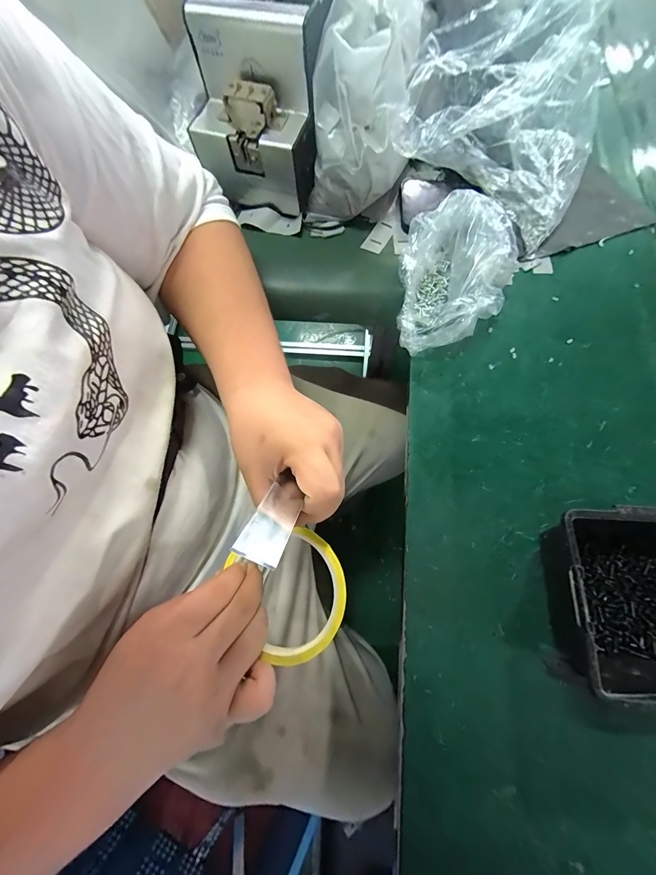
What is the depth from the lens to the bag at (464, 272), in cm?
33.7
